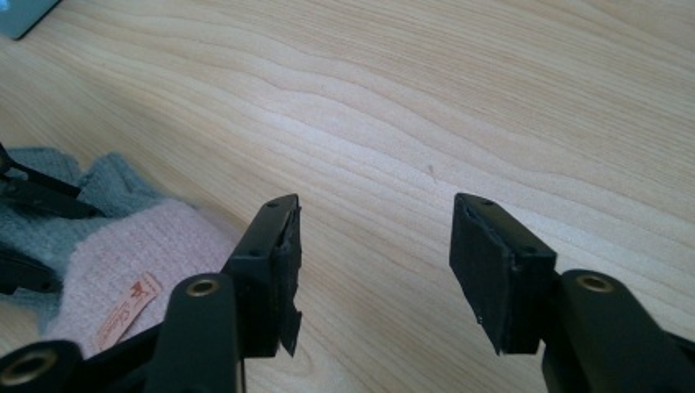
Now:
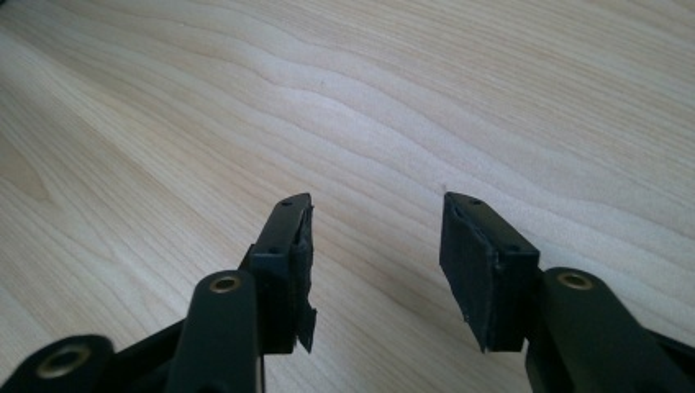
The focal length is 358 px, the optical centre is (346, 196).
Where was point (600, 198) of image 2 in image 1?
[563, 172]
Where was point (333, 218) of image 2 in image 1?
[337, 198]
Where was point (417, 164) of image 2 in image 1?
[407, 150]
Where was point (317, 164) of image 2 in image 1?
[321, 154]
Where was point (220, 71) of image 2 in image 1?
[233, 79]
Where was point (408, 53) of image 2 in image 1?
[397, 60]
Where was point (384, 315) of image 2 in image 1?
[384, 276]
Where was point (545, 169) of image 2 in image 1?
[515, 150]
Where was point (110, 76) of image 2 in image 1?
[133, 86]
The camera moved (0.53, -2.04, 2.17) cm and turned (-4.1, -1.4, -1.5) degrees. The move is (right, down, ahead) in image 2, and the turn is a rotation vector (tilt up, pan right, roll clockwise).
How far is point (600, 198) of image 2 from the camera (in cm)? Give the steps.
Match in image 1: (563, 172)
Lens distortion: small
With the camera's turn undone = (563, 172) rotated by (4.1, 1.4, 1.5) degrees = (578, 151)
Disparity in y = 151 - 198 = -47 px
Pixels from centre = 151 - 196 = -45 px
Depth = (focal length × move down - pixels from centre × move ahead) / disparity = (358 × (-2.04) - (-45) × 2.17) / (-47) = (-730.32 - (-97.65)) / (-47) = -632.67 / (-47) = 13.5 cm
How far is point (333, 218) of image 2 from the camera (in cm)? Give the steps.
Match in image 1: (337, 198)
Lens distortion: small
With the camera's turn undone = (337, 198) rotated by (4.1, 1.4, 1.5) degrees = (346, 172)
Disparity in y = 172 - 218 = -46 px
Pixels from centre = 172 - 196 = -24 px
Depth = (focal length × move down - pixels from centre × move ahead) / disparity = (358 × (-2.04) - (-24) × 2.17) / (-46) = (-730.32 - (-52.08)) / (-46) = -678.24 / (-46) = 14.7 cm
